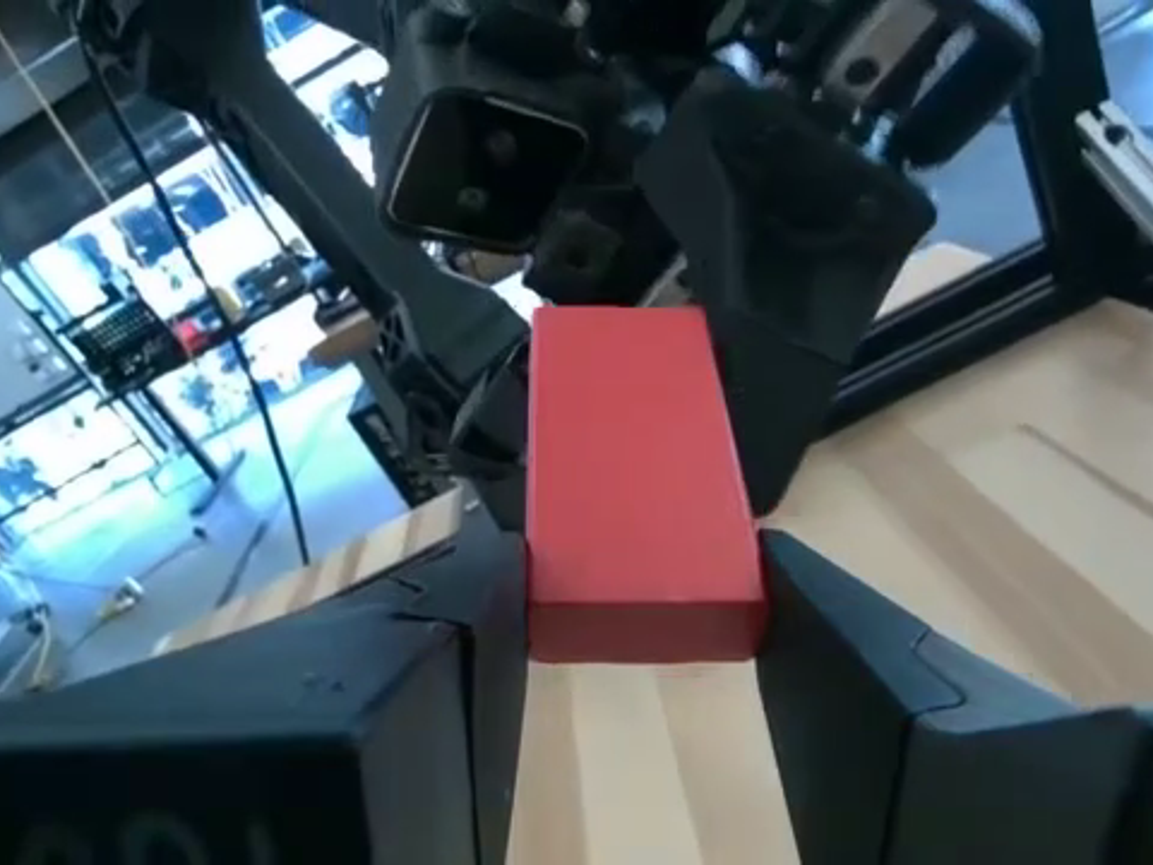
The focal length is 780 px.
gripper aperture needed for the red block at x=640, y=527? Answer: roughly 2.8 cm
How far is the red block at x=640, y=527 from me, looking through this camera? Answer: roughly 9.6 cm
